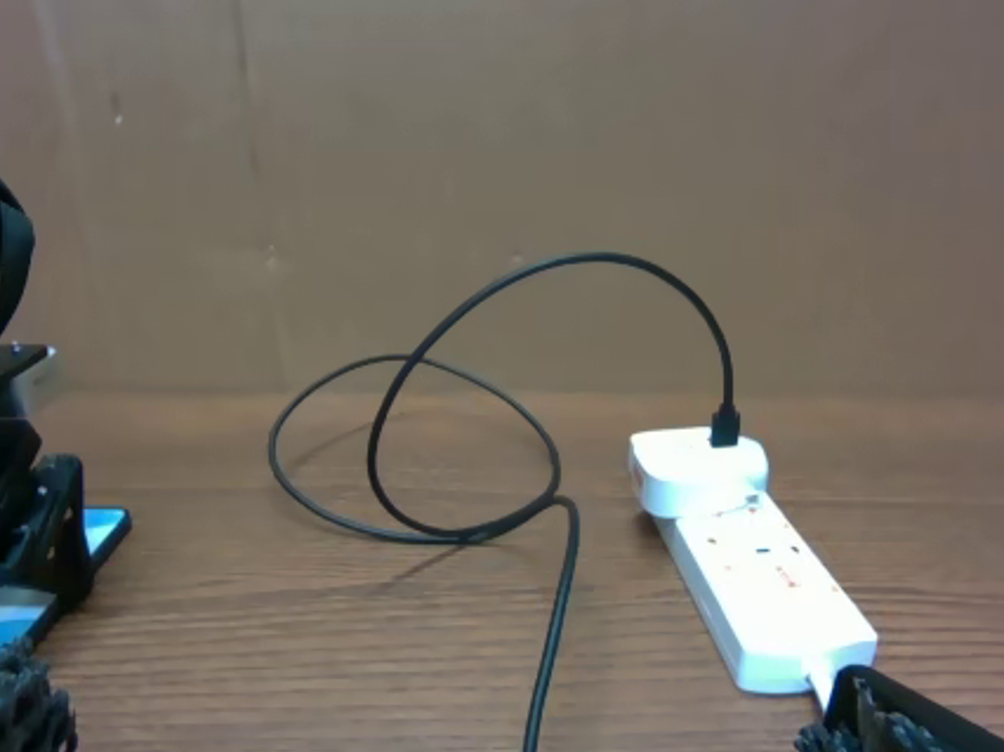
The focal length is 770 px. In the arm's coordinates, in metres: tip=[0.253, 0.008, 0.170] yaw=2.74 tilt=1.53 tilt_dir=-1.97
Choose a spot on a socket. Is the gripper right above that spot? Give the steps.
Socket: at (760, 566)
Where the gripper would land: below the picture
Offset right in the picture ~ 0.145 m
Offset up in the picture ~ 0.233 m
Picture right, in the arm's axes = (cos(yaw), sin(yaw)) = (cos(2.74), sin(2.74)) = (-0.920, 0.391)
Picture up, in the arm's axes = (-sin(yaw), cos(yaw)) = (-0.391, -0.920)
Move = offset right * picture right + offset up * picture up = 0.145 * (-0.920, 0.391) + 0.233 * (-0.391, -0.920) = (-0.225, -0.158) m
Target = tip + move = (0.253, 0.008) + (-0.225, -0.158) = (0.028, -0.150) m
Length of the move = sqrt((-0.225)**2 + (-0.158)**2) = 0.275 m
Lined up (within 0.02 m)? 0.275 >= 0.02, so no
